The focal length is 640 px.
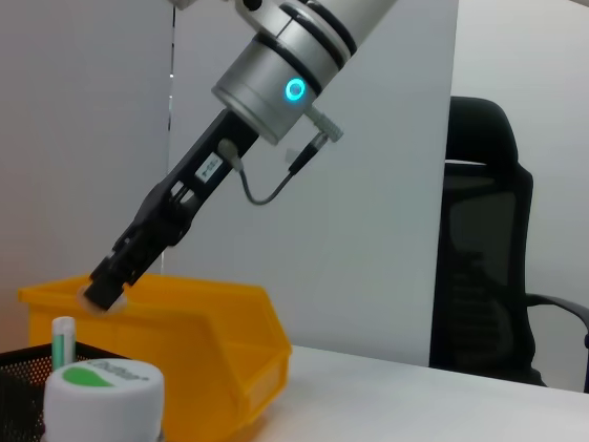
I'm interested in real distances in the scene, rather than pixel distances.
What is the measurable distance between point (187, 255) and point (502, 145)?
118.3cm

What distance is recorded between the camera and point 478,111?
1.824 meters

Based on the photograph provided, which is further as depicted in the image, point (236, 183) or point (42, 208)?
point (236, 183)

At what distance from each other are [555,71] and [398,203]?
1908mm

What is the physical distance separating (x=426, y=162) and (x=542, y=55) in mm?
1890

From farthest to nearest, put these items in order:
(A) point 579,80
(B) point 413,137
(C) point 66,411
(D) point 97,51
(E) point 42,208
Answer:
(A) point 579,80 > (B) point 413,137 > (D) point 97,51 > (E) point 42,208 > (C) point 66,411

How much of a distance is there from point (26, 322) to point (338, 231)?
418 millimetres

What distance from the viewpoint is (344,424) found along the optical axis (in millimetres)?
616

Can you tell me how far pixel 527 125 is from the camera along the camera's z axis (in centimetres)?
251.6

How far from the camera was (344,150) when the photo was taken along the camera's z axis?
0.879 meters

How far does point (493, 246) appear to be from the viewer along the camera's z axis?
1.833 m

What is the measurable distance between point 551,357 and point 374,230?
6.560ft

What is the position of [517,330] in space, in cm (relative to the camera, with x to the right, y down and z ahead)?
(61.6, 30.3, 179.0)

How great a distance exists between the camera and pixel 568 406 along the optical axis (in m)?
0.709

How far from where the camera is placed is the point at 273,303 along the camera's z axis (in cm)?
91.7

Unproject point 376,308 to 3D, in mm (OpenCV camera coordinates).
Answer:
(112, 120, 879)

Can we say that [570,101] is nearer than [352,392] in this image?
No

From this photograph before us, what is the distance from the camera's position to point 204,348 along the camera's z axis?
1.705 ft

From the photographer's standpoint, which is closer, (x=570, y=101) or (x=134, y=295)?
(x=134, y=295)

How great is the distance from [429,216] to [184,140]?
37.2cm

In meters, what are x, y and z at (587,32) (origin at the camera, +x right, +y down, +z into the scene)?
(1.102, -0.713, 2.442)

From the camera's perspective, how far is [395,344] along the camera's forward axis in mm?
875

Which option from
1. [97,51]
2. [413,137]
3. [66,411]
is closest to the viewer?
[66,411]
